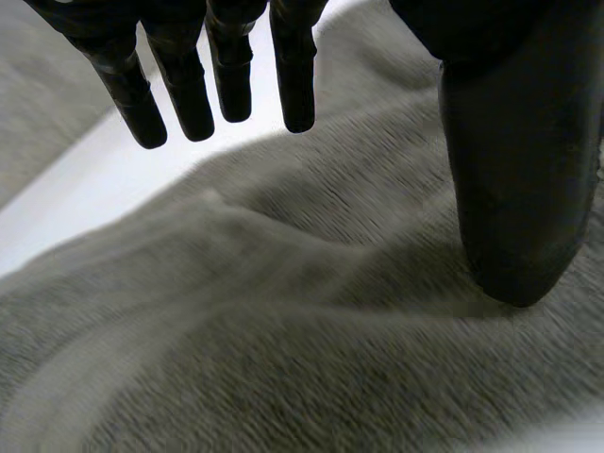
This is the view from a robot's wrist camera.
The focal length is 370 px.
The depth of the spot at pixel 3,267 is 404 mm.
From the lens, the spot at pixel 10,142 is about 511 mm away.
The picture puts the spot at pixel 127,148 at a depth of 479 mm.
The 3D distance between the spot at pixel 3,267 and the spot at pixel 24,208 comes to 117 mm.
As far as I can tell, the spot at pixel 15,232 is 450 mm from the camera.
